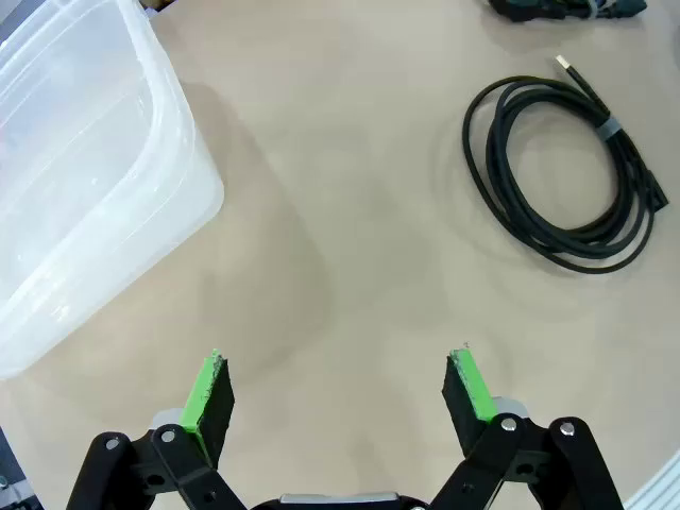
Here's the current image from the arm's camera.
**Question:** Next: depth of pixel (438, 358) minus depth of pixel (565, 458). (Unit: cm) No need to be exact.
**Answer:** Compared with pixel (565, 458), pixel (438, 358) is farther from the lens by 16 cm.

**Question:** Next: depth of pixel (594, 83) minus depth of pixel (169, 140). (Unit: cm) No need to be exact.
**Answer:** Compared with pixel (169, 140), pixel (594, 83) is farther from the lens by 9 cm.

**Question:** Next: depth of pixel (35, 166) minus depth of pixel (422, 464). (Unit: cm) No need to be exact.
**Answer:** Compared with pixel (422, 464), pixel (35, 166) is farther from the lens by 5 cm.

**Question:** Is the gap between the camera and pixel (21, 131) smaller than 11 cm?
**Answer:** No

